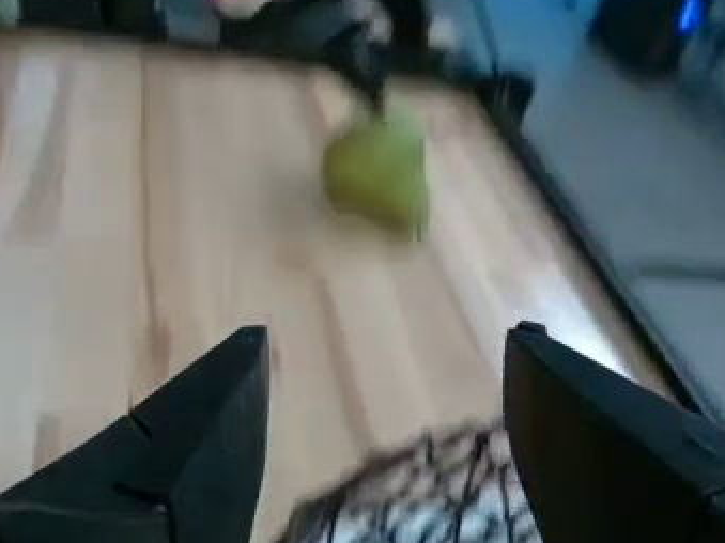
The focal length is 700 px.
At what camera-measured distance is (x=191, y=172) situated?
20.40 inches

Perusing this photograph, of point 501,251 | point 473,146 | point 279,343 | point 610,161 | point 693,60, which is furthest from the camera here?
point 693,60

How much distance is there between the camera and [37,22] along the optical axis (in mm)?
598

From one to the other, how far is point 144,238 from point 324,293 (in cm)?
12.4

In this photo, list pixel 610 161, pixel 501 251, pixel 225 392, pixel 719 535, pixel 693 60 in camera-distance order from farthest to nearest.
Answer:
pixel 693 60, pixel 610 161, pixel 501 251, pixel 225 392, pixel 719 535

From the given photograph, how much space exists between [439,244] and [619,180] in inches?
87.63

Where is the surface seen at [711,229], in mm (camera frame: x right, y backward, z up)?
(1223, -2476, 148)

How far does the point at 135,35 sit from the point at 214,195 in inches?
9.22

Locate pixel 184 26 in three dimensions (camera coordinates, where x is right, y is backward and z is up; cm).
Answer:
(-16.9, -64.8, 23.3)

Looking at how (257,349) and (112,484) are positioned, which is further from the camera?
(257,349)

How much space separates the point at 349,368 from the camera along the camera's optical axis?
0.423 m

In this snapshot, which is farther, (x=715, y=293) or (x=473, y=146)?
(x=715, y=293)

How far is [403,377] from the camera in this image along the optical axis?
43.1cm

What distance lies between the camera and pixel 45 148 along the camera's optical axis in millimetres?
490

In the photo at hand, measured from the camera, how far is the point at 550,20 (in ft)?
12.287

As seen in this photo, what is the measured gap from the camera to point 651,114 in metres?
3.141

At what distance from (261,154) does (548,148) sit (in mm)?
2206

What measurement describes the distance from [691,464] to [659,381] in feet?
1.544

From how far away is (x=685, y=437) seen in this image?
0.071 meters

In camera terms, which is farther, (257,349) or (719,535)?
(257,349)

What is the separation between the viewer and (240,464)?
8.6cm

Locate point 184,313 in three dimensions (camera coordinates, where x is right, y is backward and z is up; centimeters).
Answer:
(-10.7, -41.6, -2.5)

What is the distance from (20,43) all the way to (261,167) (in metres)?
0.248
